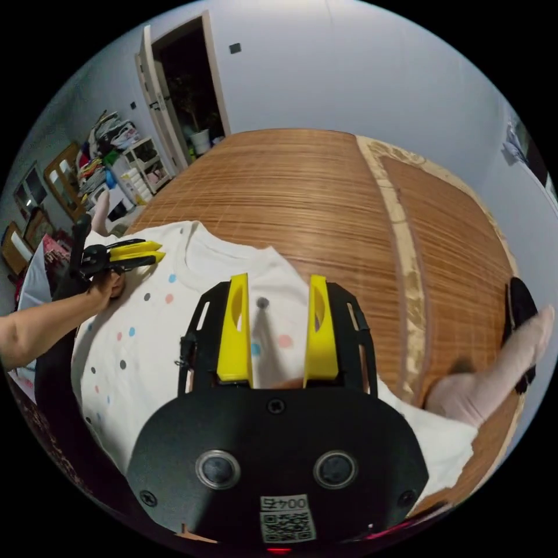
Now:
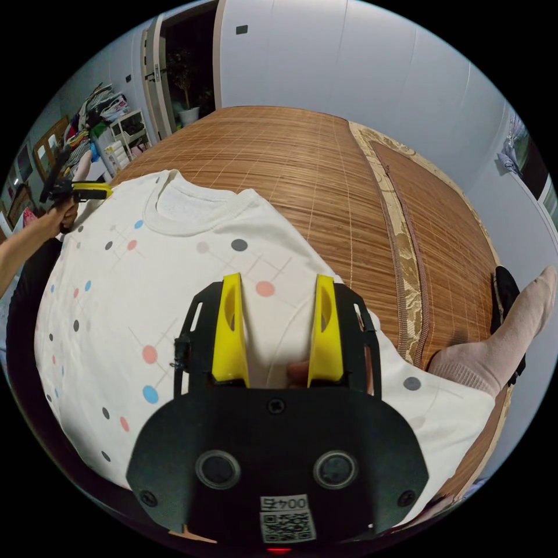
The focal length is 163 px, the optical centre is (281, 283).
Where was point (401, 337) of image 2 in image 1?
[402, 373]
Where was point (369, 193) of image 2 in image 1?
[381, 231]
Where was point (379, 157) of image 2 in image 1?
[390, 177]
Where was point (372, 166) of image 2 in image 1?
[383, 192]
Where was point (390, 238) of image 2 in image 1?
[398, 279]
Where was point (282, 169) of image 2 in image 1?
[296, 214]
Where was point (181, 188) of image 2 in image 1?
[206, 242]
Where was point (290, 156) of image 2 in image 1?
[303, 195]
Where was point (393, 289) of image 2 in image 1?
[397, 332]
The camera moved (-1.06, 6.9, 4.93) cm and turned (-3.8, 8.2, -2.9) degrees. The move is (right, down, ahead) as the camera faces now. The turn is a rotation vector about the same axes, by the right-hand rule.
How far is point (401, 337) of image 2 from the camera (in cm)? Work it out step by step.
In image 1: (402, 373)
Lens distortion: too large to triangulate
Depth by eye ≈ 18.6 cm
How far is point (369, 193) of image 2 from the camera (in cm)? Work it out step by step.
In image 1: (381, 231)
Lens distortion: too large to triangulate
Depth by eye ≈ 31.6 cm
